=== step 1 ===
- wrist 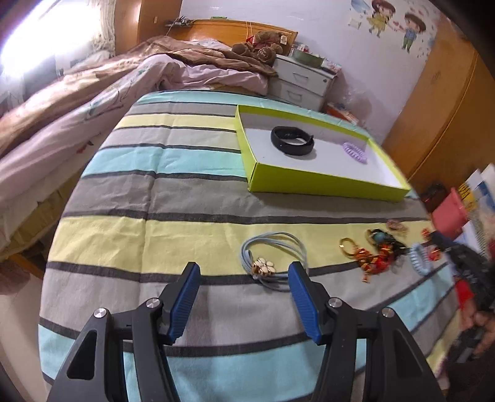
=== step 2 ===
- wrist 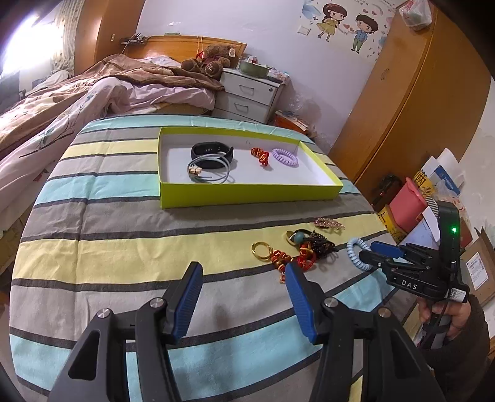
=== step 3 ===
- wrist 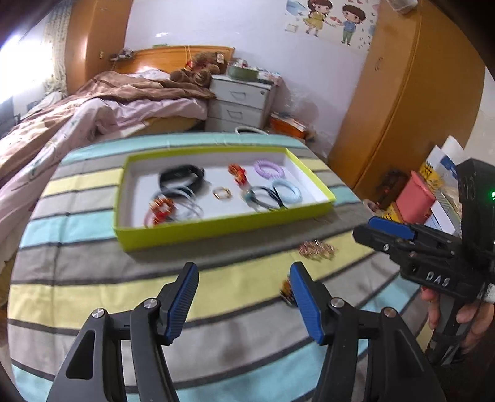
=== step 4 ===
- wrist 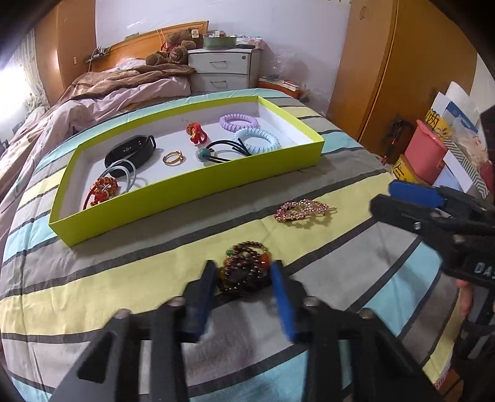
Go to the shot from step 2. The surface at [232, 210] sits 22.4 centimetres from the camera.
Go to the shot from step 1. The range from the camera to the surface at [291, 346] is 10.8 centimetres.
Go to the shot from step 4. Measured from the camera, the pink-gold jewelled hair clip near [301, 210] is 16.0 centimetres away.
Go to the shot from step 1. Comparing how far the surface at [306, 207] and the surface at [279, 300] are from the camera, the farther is the surface at [306, 207].
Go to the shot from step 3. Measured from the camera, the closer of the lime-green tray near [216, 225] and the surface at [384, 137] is the lime-green tray near [216, 225].
